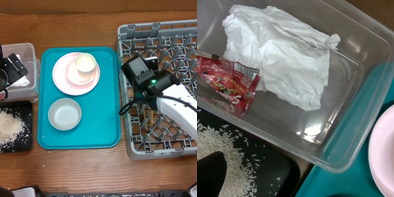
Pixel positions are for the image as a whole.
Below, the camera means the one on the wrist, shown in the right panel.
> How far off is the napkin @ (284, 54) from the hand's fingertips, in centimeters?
~21 cm
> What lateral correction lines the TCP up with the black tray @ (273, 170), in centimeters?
Left by 6 cm
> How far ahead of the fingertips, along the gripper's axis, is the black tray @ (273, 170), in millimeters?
~130 mm
